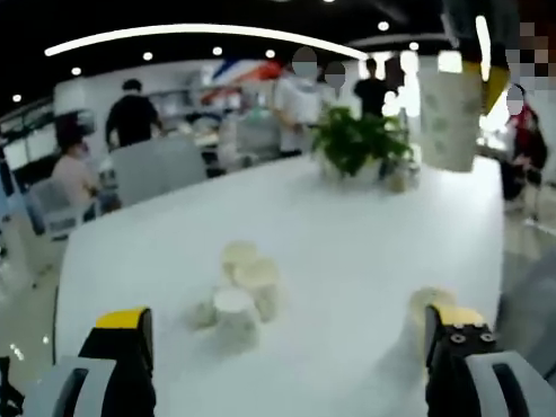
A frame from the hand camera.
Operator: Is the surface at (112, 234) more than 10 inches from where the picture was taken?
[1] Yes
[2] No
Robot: [1]
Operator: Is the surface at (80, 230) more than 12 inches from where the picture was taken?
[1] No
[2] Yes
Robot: [2]
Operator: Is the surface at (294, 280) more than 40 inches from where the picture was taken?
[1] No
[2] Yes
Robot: [1]
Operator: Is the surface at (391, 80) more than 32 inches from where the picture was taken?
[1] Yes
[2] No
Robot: [1]
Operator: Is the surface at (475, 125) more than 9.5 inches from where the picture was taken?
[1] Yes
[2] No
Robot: [2]
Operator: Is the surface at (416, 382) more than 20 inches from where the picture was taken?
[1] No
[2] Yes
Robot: [1]
